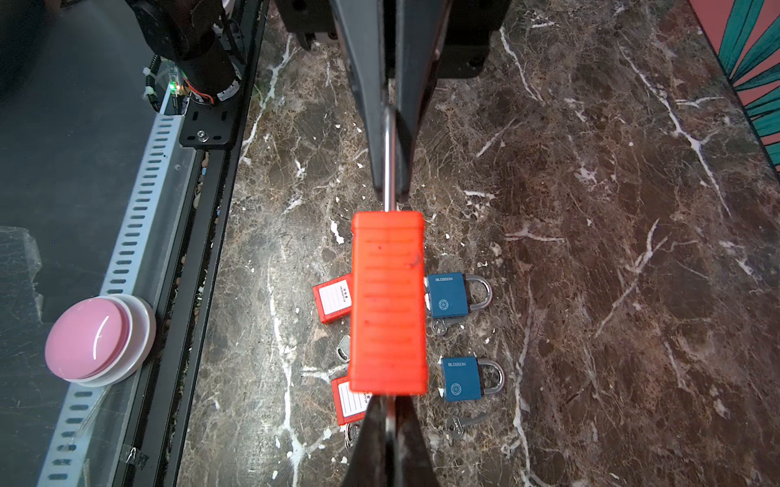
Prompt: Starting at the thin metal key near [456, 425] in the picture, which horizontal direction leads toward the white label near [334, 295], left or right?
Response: left

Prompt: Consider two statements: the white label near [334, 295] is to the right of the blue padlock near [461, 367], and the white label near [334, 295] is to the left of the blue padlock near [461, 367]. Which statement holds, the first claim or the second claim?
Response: the second claim

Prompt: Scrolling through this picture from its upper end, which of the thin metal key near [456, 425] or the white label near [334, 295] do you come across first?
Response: the white label

